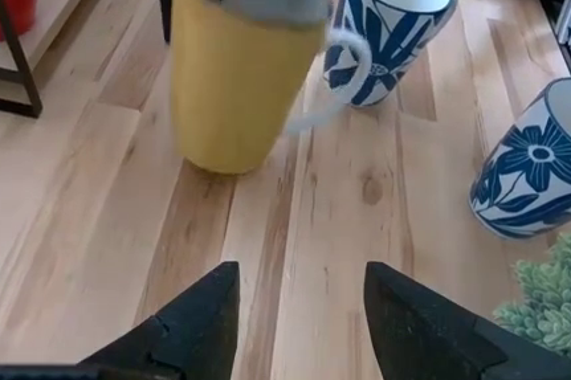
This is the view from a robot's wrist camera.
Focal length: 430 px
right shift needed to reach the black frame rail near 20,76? No.
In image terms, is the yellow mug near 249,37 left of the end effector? Yes.
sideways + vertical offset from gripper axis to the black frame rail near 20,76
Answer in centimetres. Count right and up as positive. -18.5, 4.0
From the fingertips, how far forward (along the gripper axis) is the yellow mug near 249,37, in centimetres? 14.6
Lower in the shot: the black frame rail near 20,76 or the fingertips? The fingertips.
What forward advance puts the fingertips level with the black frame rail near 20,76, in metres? 0.214
